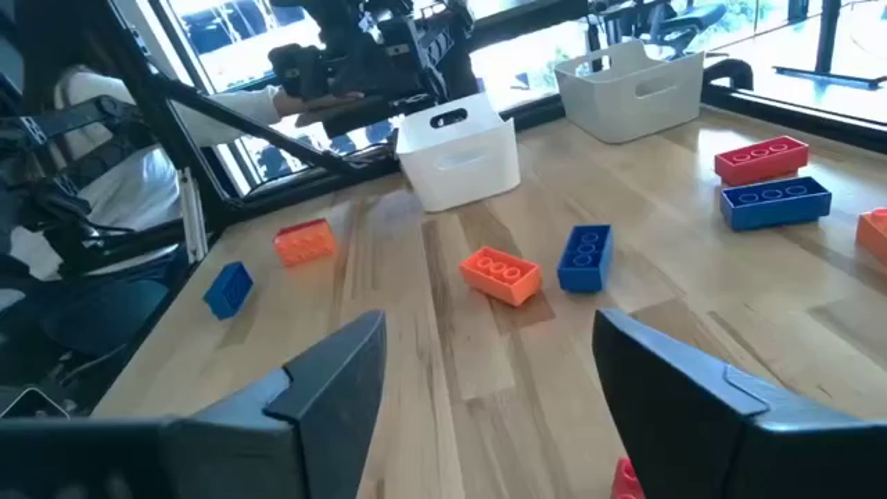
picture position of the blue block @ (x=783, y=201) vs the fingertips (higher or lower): higher
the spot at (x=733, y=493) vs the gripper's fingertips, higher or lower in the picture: lower
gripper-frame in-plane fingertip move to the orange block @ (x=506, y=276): 1.2 inches to the right, 3.5 inches down
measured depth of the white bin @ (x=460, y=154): 19.9 inches
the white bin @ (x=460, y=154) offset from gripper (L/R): 0.1 inches to the left
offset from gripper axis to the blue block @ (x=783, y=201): 9.2 inches to the right, 1.1 inches down
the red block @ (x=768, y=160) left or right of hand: right
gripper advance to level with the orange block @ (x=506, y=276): 8.9 inches
